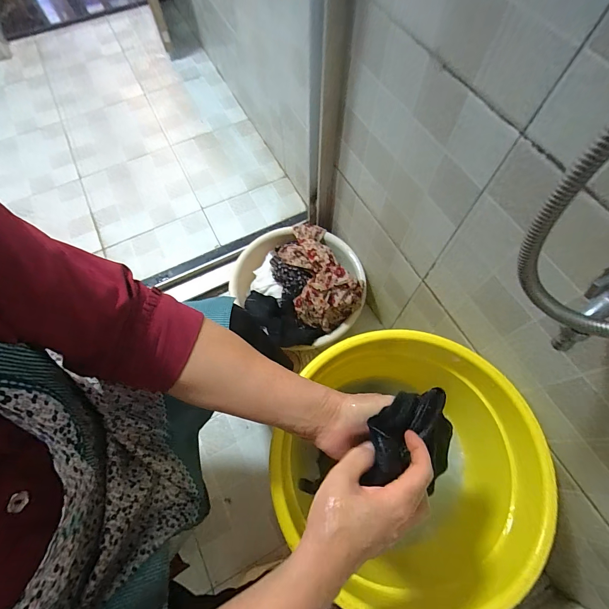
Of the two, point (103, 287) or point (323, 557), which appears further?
point (103, 287)

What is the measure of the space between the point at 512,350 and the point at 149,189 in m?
1.080

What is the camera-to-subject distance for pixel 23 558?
206mm

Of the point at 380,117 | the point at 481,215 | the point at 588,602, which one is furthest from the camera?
the point at 588,602

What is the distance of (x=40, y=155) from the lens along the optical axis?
1171 mm

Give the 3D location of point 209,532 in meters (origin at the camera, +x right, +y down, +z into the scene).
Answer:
(-0.201, 0.481, 0.694)

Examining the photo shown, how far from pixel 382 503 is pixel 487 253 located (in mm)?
332

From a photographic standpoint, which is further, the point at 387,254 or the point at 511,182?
the point at 387,254

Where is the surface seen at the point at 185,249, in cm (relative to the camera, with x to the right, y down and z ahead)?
(-34.0, -15.9, 94.6)

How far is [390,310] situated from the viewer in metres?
0.797

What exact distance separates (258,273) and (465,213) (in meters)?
0.496

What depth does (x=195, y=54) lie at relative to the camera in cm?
135.6

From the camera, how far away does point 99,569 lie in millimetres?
303

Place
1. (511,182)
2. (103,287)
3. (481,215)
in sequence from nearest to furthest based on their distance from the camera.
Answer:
(103,287), (511,182), (481,215)

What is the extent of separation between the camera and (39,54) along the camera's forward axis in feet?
4.798

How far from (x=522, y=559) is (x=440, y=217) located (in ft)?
1.489

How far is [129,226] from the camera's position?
1.013 metres

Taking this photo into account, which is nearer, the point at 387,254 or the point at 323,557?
the point at 323,557

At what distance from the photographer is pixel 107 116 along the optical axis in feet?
3.985

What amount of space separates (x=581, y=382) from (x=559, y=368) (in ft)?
0.082

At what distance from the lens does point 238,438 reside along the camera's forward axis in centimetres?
77.1

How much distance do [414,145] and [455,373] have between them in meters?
0.354

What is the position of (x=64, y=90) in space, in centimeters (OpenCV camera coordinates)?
(-95.0, -84.5, 130.3)
